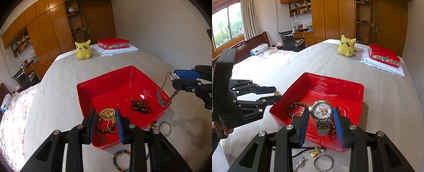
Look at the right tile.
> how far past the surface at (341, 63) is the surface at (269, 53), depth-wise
1.33 meters
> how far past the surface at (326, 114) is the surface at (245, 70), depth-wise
1.31 meters
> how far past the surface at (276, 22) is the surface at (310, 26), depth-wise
0.38 meters
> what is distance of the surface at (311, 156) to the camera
0.20 meters
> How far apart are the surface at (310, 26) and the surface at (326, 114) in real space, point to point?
3.28 meters
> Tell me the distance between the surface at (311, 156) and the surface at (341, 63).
0.53 meters
